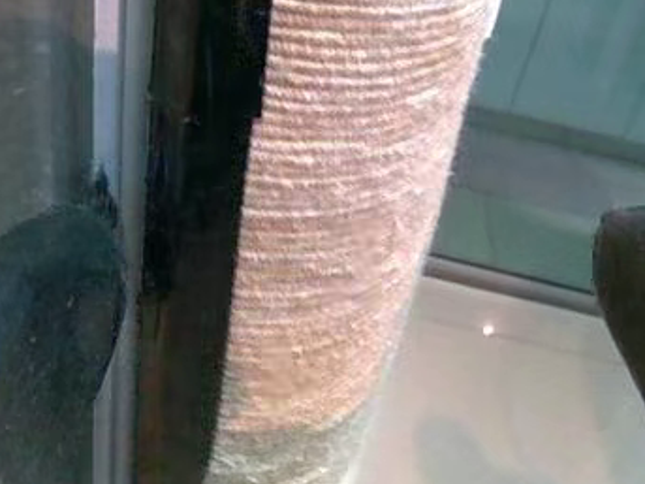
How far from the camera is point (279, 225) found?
9.9 cm

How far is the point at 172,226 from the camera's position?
98mm

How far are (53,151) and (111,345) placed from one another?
0.026 m

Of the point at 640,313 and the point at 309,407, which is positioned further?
the point at 309,407

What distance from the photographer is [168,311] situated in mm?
108

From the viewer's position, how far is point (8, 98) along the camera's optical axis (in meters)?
0.094

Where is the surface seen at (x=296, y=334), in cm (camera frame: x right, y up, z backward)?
(-0.4, -1.4, -11.9)

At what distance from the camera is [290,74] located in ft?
0.294

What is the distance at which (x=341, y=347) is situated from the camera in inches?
4.95

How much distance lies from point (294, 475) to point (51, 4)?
0.312 ft

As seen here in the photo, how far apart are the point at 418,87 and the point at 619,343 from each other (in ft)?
0.136

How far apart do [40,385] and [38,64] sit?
0.039 m

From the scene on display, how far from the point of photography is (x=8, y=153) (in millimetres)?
100

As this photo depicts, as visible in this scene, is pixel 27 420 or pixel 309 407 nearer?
pixel 27 420

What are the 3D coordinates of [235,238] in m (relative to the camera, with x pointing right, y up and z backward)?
(-0.011, 0.001, -0.096)

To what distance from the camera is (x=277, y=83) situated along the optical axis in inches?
3.54

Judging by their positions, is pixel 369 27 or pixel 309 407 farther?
pixel 309 407

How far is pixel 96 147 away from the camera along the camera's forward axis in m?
0.094

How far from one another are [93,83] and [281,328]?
1.85 inches

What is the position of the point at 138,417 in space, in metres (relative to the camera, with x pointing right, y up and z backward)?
(-0.028, -0.027, -0.119)

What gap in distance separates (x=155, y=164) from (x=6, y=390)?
0.036 metres
